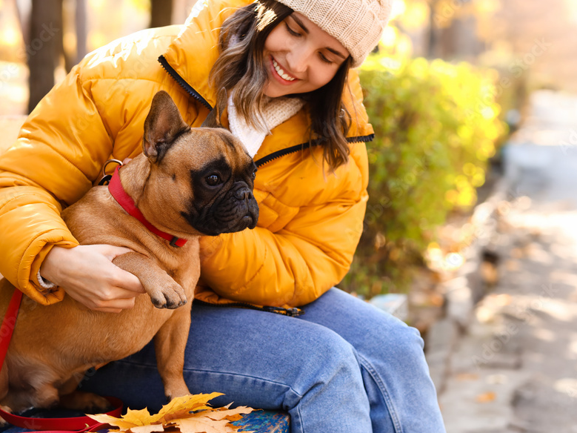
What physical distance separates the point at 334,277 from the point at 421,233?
3.00m

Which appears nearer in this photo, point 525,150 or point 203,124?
point 203,124

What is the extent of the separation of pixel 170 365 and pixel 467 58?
14822 millimetres

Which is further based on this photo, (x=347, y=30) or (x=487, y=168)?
(x=487, y=168)

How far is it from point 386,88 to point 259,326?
2.74 meters

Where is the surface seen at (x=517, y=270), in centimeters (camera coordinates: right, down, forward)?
(263, 62, 725)

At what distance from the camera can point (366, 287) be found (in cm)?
458

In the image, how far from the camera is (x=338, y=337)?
2.27 m

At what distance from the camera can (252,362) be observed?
222 cm

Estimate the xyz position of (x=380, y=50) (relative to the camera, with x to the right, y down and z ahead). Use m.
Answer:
(0.85, -1.54, 5.89)

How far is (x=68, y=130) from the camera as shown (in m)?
2.21

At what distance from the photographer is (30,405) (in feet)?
7.23

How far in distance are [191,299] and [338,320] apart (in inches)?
25.7

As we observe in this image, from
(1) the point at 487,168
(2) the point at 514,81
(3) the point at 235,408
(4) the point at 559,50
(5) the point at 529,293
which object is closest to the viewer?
(3) the point at 235,408

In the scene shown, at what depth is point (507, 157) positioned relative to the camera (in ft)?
44.1

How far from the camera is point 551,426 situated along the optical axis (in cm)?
388

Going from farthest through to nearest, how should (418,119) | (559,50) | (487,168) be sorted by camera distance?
(559,50) > (487,168) > (418,119)

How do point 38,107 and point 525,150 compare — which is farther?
point 525,150

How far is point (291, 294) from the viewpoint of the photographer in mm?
2564

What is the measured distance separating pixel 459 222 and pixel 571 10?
40.7 meters

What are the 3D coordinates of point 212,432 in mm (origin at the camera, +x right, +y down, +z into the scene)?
(-220, 622, 1838)

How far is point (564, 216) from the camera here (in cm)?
1006

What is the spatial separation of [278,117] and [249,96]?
21 centimetres
